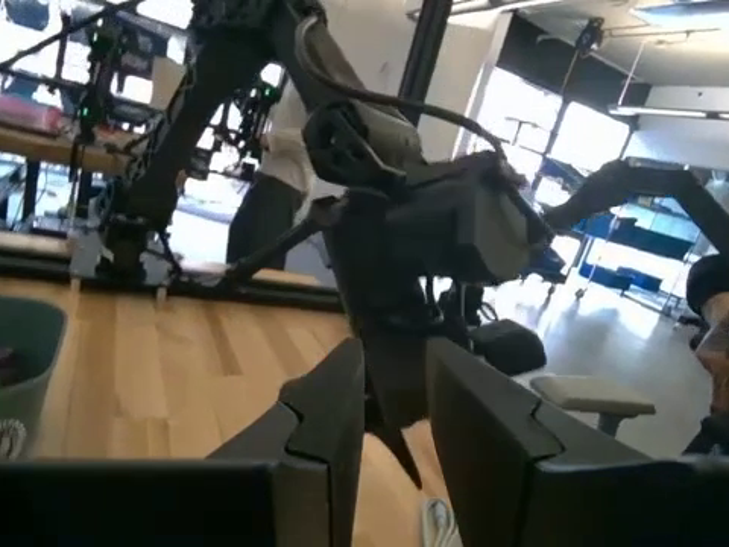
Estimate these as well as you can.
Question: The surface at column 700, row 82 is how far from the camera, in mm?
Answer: 4821 millimetres

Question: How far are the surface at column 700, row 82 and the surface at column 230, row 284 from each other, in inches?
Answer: 223.2 inches

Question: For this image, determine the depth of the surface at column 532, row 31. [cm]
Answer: 486.2 centimetres

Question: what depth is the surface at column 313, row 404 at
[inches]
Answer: 2.9 inches

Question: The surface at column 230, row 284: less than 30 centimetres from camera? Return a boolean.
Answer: false

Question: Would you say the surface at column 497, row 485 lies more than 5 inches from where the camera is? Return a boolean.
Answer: false

